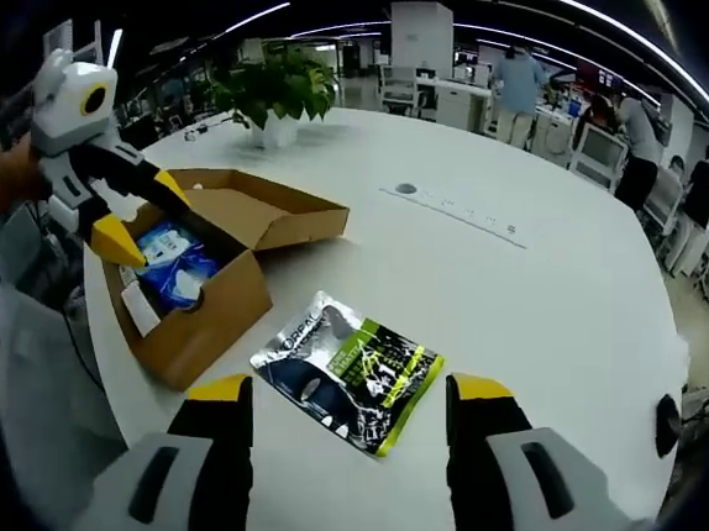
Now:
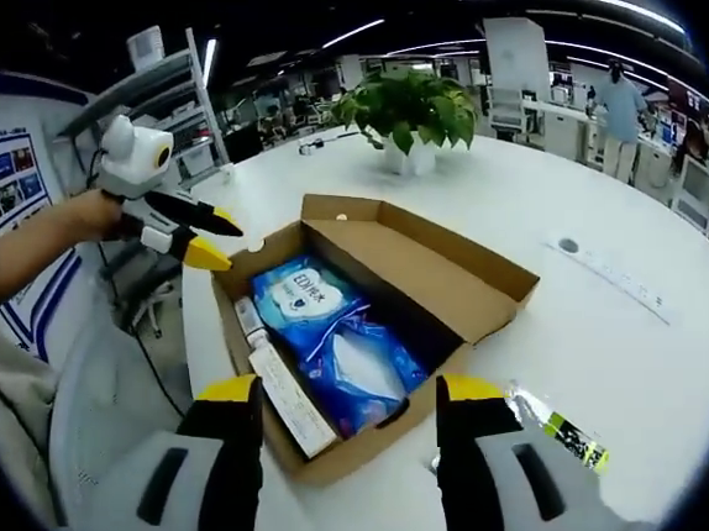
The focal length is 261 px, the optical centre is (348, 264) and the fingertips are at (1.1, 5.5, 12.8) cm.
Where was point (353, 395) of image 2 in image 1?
[179, 301]
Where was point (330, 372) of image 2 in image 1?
[169, 291]
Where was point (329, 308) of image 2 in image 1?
[177, 252]
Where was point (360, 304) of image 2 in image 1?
[196, 245]
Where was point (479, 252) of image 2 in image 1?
[285, 191]
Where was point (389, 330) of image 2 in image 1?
[215, 261]
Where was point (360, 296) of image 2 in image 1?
[199, 241]
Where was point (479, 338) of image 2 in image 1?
[263, 248]
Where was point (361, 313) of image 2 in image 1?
[198, 252]
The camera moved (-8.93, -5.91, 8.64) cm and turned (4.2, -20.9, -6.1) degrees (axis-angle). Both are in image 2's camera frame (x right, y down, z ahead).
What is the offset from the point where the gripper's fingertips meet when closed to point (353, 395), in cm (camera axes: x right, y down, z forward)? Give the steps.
Same point in image 1: (179, 301)
Lens distortion: too large to triangulate
Depth by eye ≈ 18.7 cm
Right of the camera ≈ 0.4 cm
Down from the camera ≈ 10.3 cm
From the fingertips = (right, down, depth) - fingertips = (0.4, 10.3, 18.7) - (1.1, 5.5, 12.8) = (-0.7, 4.8, 5.9) cm
Is that point where the fingertips would close? no
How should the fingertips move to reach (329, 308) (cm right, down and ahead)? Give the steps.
Same point in image 1: (177, 252)
Lens distortion: too large to triangulate
Depth by eye ≈ 29.1 cm
Right of the camera = (x - centre x) · depth / focal length = (329 - 348) · 29.1 / 261 = -2.1 cm
Down from the camera = (y - centre y) · depth / focal length = (308 - 264) · 29.1 / 261 = 4.9 cm
From the fingertips = (right, down, depth) - fingertips = (-2.1, 4.9, 29.1) - (1.1, 5.5, 12.8) = (-3.2, -0.6, 16.3) cm
Is that point where the fingertips would close? no
